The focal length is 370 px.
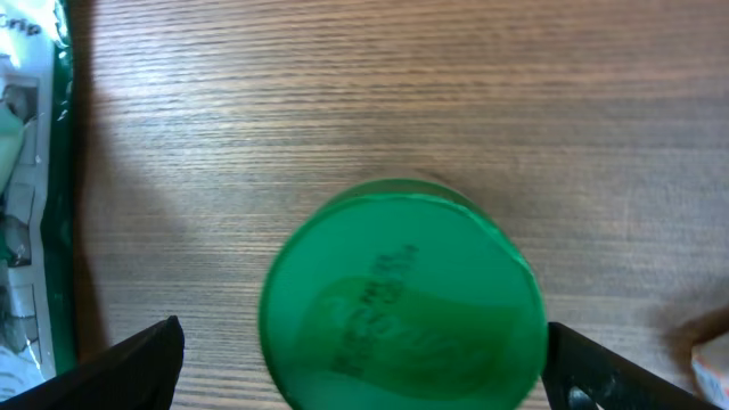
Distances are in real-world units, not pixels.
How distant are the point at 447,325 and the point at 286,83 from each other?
124 millimetres

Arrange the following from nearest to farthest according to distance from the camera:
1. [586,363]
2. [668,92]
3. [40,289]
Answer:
[586,363], [668,92], [40,289]

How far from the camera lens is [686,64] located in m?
0.142

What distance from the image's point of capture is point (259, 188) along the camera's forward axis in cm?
17.0

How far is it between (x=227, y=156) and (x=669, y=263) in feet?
0.648

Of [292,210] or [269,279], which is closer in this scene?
[269,279]

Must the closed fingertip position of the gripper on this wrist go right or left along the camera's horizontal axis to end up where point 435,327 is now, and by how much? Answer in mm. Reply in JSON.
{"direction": "right", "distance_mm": 17}

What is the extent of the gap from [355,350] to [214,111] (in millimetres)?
130

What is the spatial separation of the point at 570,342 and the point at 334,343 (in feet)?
0.174

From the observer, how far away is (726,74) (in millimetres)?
141

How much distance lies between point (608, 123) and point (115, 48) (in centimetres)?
21.8

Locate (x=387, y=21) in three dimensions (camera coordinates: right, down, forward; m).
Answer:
(0.011, -0.076, 0.153)

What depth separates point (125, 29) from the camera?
0.167 meters

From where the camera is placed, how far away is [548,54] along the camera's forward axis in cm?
14.7

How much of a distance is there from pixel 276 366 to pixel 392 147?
0.102 m

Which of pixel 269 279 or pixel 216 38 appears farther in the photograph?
pixel 216 38

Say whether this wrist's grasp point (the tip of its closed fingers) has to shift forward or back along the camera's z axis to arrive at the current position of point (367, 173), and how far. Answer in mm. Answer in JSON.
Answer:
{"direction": "forward", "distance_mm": 68}

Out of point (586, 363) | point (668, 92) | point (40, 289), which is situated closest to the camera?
point (586, 363)

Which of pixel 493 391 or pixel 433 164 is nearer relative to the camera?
pixel 493 391

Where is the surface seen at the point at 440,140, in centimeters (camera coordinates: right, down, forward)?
(3.4, -2.7, 15.7)

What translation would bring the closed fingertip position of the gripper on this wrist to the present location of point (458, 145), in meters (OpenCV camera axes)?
(0.042, -0.060, 0.062)

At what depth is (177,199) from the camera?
0.577 ft

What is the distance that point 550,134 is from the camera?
152mm

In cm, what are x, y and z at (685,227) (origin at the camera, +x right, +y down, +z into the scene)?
(13.4, 0.9, 15.1)

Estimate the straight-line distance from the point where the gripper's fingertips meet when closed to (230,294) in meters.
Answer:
0.106

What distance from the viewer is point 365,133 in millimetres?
161

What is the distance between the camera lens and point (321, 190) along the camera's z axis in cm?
16.7
